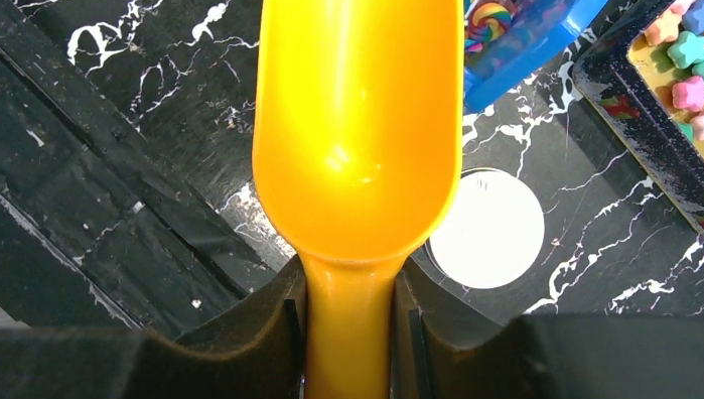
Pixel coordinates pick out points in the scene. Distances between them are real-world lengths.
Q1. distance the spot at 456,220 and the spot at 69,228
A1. 261 millimetres or so.

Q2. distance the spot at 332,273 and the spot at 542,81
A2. 255 millimetres or so.

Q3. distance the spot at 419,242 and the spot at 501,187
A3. 207 millimetres or so.

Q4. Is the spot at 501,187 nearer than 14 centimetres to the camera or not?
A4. nope

